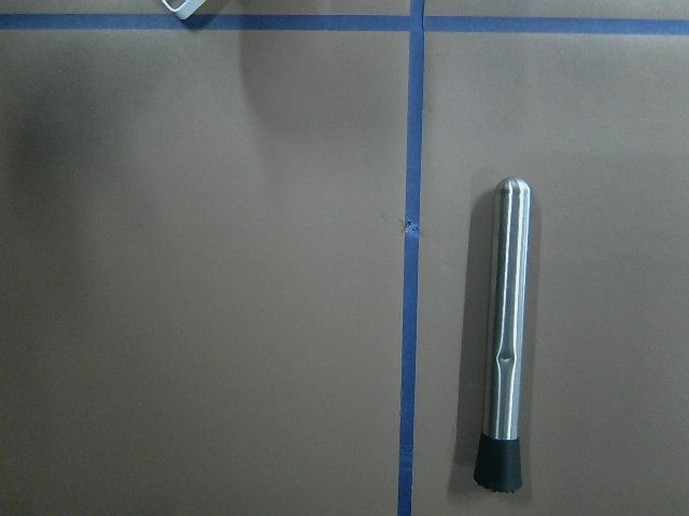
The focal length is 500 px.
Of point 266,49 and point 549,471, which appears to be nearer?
point 266,49

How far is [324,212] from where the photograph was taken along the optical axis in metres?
0.34

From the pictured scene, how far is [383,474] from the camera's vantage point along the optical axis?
0.36 metres

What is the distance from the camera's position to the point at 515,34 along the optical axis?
32.8cm

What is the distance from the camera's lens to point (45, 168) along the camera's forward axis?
337 mm

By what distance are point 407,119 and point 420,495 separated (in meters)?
0.27

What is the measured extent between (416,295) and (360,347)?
5.4 centimetres

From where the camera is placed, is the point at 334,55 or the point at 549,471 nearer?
the point at 334,55

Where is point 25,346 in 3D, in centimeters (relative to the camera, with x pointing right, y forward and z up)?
(-22.4, 35.0, -6.0)

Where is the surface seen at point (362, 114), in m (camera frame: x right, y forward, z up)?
(0.011, 0.334, 0.098)

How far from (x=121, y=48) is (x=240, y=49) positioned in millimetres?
79

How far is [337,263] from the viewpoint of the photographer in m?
0.34

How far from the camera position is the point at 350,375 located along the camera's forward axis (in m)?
0.35

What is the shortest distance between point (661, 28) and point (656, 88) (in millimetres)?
39

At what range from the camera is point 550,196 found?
0.34 meters

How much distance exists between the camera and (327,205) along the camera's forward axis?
0.34 meters

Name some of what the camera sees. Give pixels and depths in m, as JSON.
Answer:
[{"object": "steel masher", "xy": [507, 338], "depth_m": 0.335}]

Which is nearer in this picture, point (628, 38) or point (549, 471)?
point (628, 38)
